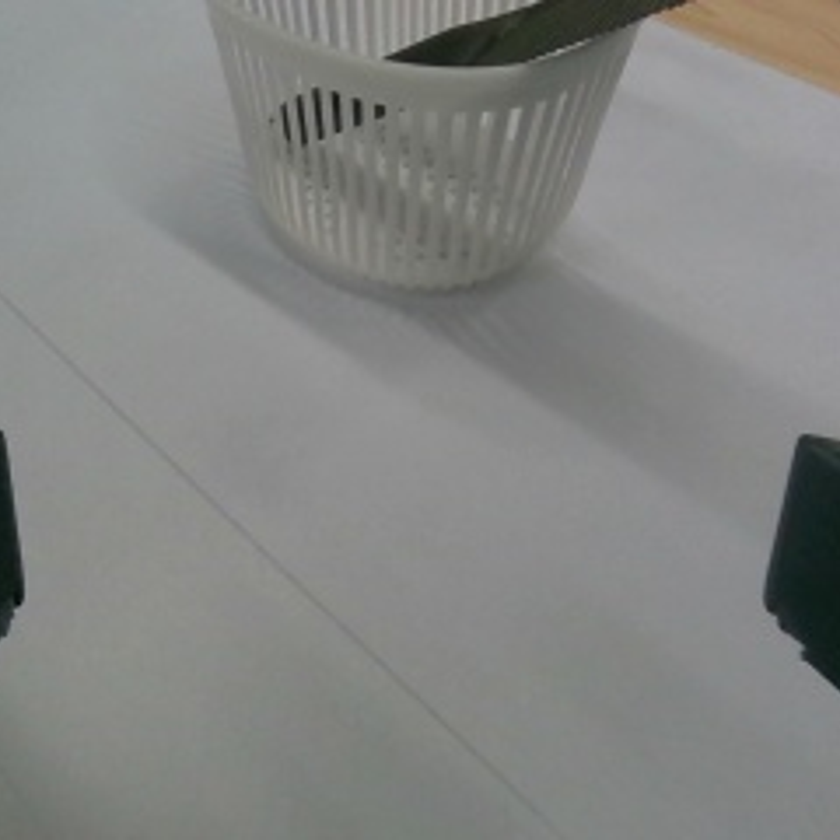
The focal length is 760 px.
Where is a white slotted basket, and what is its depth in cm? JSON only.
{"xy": [418, 183], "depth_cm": 22.6}
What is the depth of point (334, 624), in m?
0.217
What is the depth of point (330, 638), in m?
0.215
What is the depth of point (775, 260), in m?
0.272
